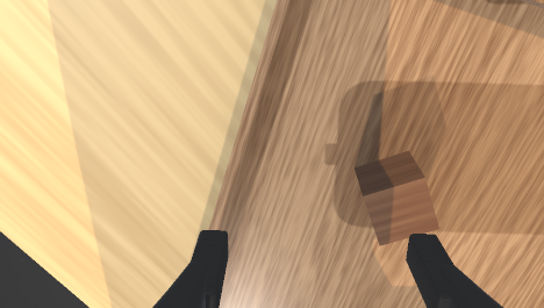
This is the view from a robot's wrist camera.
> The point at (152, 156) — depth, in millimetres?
159mm
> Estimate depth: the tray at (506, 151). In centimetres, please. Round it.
15cm
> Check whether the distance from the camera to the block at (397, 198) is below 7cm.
No
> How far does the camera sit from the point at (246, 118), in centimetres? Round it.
13cm
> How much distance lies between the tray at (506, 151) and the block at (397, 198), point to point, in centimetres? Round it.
5cm
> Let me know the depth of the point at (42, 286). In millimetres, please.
1338mm
